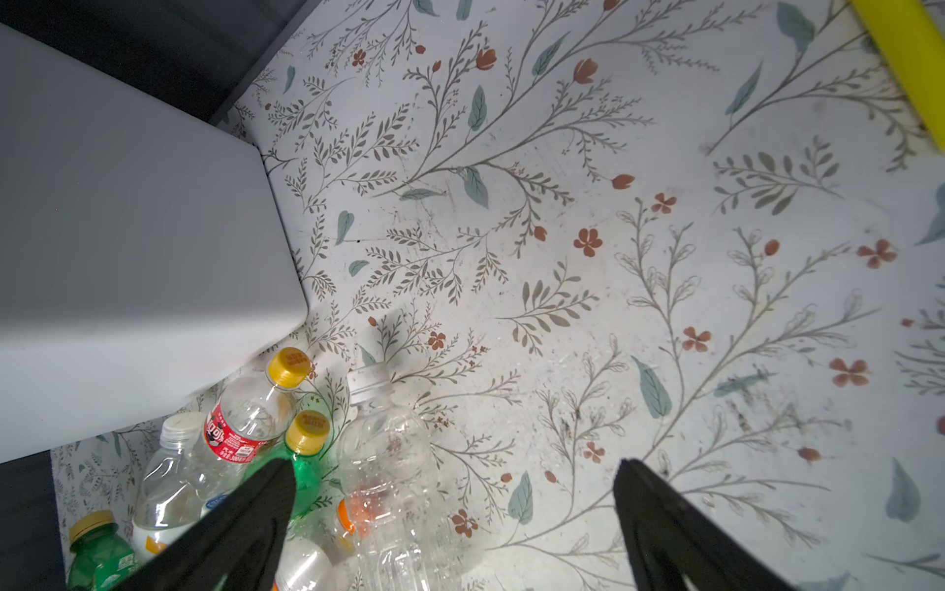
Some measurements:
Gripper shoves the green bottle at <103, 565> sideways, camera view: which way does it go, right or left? left
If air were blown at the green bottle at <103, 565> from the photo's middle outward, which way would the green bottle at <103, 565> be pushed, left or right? left
